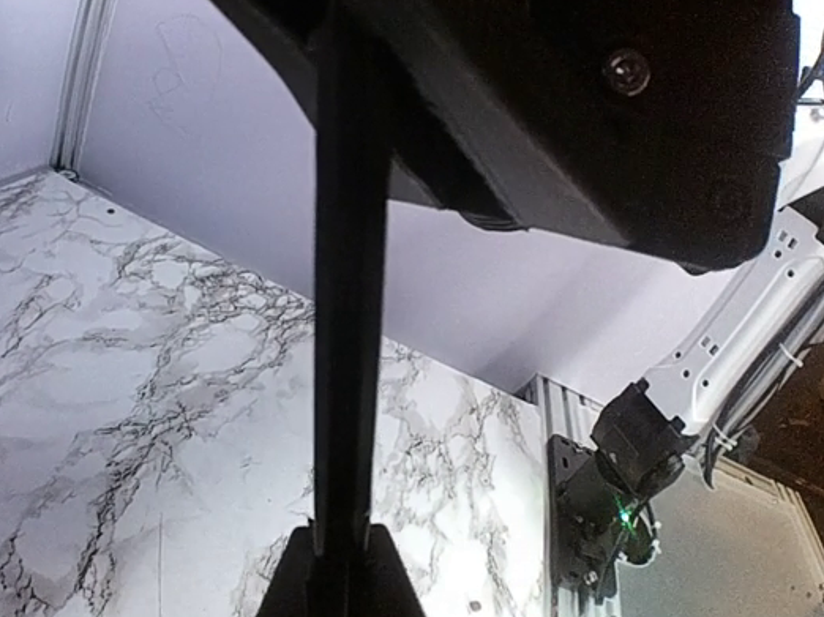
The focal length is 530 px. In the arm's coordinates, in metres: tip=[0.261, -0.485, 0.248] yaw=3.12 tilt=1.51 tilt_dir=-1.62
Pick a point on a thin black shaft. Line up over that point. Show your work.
Thin black shaft: at (354, 153)
Spot straight below the gripper: (339, 547)
Offset right in the picture ≈ -0.025 m (measured in the arm's xy plane; from this camera angle, the point appears right of the landing spot)
Offset up in the picture ≈ 0.000 m
Picture right, in the arm's axes = (cos(yaw), sin(yaw)) = (cos(3.12), sin(3.12)) = (-1.000, 0.022)
Picture up, in the arm's axes = (-sin(yaw), cos(yaw)) = (-0.022, -1.000)
Move = offset right × picture right + offset up × picture up = -0.025 × (-1.000, 0.022) + 0.000 × (-0.022, -1.000) = (0.025, -0.001) m
New position = tip + move = (0.261, -0.485) + (0.025, -0.001) = (0.286, -0.486) m
Length of the move = √(0.025² + (-0.001)²) = 0.025 m
Lined up already (within 0.02 m)? 0.025 ≥ 0.02, so no
